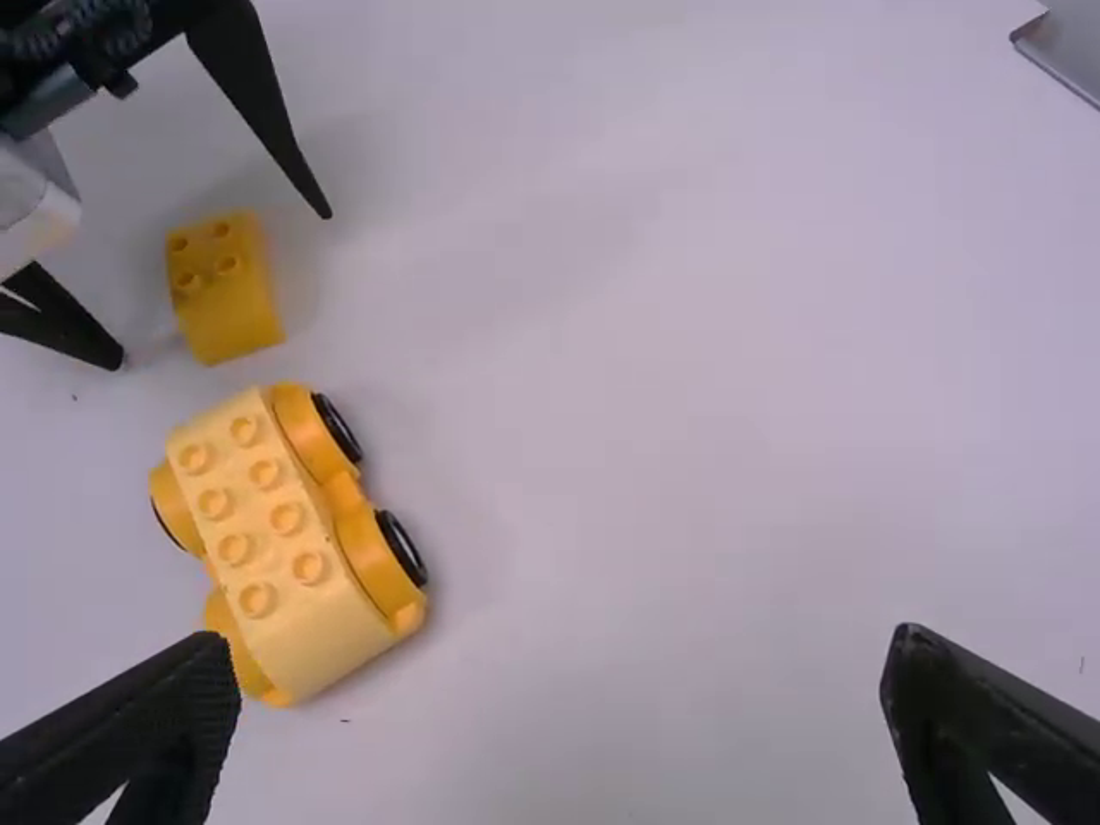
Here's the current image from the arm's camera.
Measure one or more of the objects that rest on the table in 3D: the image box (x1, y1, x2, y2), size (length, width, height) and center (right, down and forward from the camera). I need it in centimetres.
- yellow toy block: [165, 213, 285, 366], [4.9, 3.5, 2.3], [-12.1, -4.6, 25.4] cm

